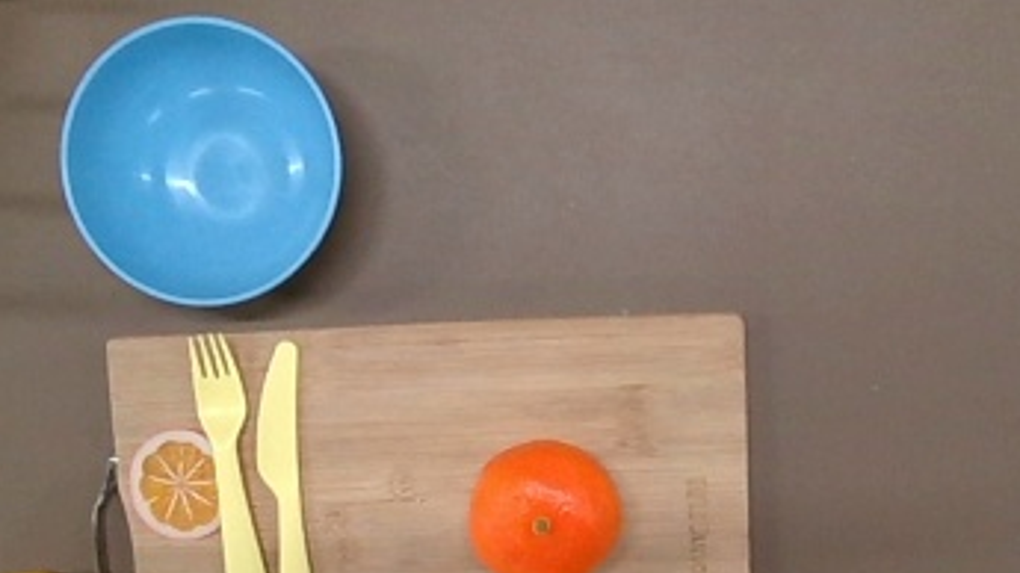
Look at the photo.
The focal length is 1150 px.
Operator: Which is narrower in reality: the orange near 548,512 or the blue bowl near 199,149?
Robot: The orange
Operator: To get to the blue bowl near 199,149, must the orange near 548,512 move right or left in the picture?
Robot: Left
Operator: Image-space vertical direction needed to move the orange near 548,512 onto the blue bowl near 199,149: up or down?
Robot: Up
